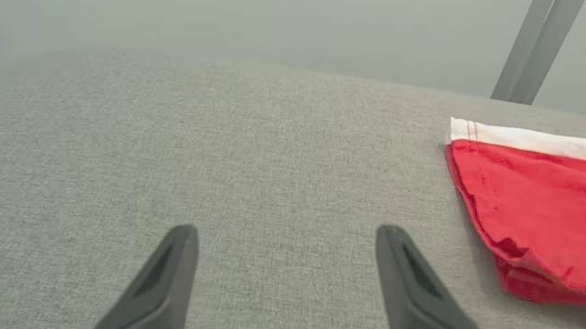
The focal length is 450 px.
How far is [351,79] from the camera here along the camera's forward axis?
17.55 inches

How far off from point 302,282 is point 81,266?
0.11 meters

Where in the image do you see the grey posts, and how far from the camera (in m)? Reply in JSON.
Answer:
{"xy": [553, 2], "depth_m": 0.697}

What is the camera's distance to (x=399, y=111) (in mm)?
383

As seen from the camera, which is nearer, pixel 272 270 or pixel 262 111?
pixel 272 270

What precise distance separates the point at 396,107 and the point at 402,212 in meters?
0.15

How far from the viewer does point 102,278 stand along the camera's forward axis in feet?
0.65

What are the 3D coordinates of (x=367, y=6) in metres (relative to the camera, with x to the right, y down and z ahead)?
(0.114, -0.240, 0.714)

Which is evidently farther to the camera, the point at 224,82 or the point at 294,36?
the point at 294,36

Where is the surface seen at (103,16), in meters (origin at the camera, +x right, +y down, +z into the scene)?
(-0.308, -0.241, 0.737)

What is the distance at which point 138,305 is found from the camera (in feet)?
0.25

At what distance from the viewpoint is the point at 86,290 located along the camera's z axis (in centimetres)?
19.3

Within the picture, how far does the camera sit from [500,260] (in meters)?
0.23

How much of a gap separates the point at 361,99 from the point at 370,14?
36.8 centimetres

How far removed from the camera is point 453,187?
0.29m

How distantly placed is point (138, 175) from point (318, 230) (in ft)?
0.37

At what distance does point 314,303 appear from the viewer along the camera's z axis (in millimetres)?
202

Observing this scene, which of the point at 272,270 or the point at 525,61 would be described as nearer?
the point at 272,270
